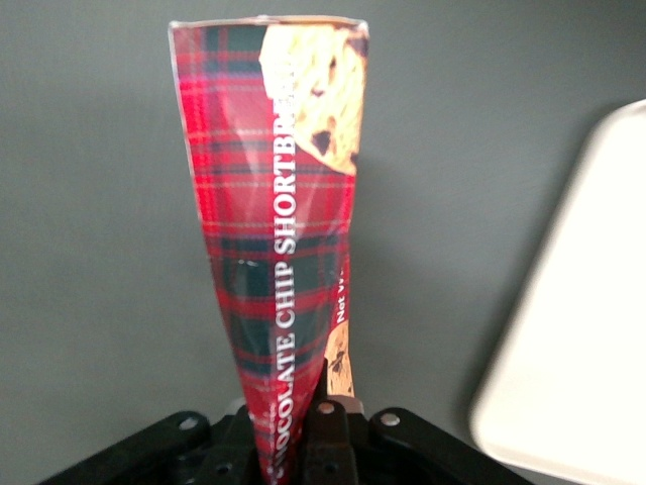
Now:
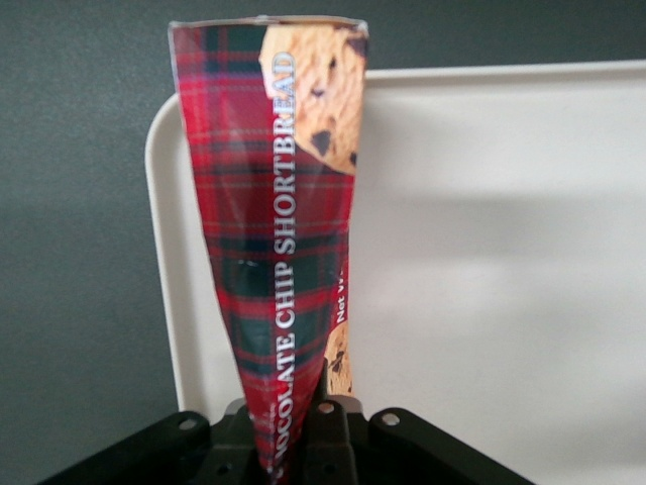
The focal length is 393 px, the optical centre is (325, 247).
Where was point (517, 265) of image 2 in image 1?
out of view
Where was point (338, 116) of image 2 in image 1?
moved
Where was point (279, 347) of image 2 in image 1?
moved
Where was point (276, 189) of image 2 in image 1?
moved
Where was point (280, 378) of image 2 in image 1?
moved
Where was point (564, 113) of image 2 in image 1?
out of view
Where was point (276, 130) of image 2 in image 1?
moved
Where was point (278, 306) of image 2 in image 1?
moved
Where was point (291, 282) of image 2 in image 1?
moved
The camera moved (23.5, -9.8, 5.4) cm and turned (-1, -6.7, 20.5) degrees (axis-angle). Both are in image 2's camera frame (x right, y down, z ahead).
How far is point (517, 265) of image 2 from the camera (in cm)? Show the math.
Same point in image 1: out of view, so can't triangulate
Depth by eye ~ 18.9 cm
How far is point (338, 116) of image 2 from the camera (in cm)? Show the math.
Same point in image 1: it moved, so can't triangulate
Depth by eye ~ 7.9 cm
